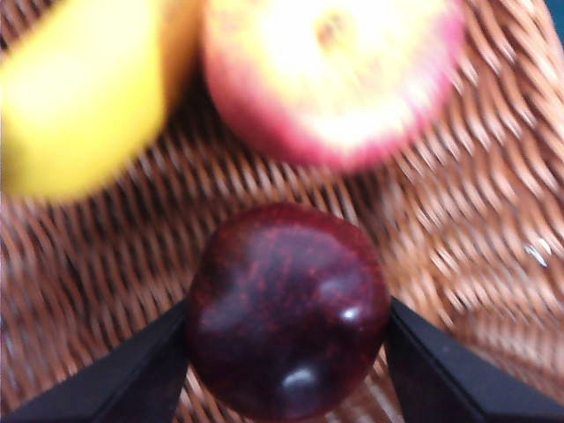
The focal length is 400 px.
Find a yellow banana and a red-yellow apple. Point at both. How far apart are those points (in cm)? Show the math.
Yellow banana: at (92, 81), depth ≈ 9.7 cm
Red-yellow apple: at (330, 83), depth ≈ 9.7 cm
Offset in the image plane ≈ 5.7 cm
Depth offset = 9.7 − 9.7 = 0.0 cm
Straight-line distance = √(offset in the image plane² + depth offset²) = √(5.7² + 0.0²) = 5.7 cm
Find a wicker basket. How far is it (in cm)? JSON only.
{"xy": [461, 213], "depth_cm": 14.3}
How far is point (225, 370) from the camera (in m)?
0.094
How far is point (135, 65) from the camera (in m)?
0.107
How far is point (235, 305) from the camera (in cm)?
9.5
